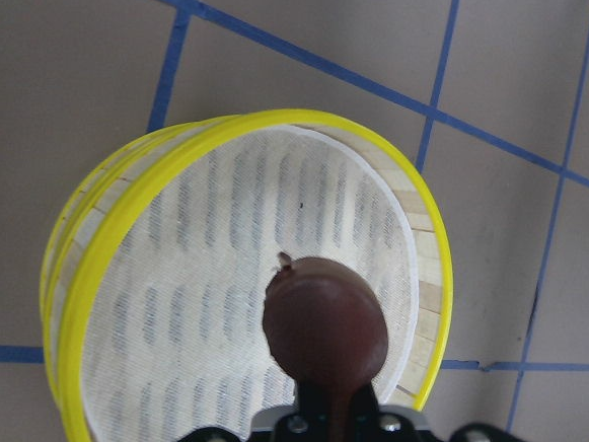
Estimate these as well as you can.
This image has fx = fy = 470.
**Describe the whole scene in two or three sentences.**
A round container with a yellow rim and a pale lining sits on a greyish tiled surface with blue lines between the tiles. A smooth, dark reddish-brown rounded object with a small tip is in front of the lining. Dark gripper parts show at the bottom edge of the photo.

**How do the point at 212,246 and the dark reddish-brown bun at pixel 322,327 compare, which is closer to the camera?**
The dark reddish-brown bun at pixel 322,327.

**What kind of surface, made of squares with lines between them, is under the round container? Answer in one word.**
Tiles

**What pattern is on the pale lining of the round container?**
It has rows of short, greyish wavy marks.

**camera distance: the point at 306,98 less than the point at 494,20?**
Yes.

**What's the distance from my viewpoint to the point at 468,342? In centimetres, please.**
~50.1 cm.

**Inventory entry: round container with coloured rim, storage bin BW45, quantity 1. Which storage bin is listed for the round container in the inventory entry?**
Bin BW45

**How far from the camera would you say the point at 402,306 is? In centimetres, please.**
~30.9 cm.

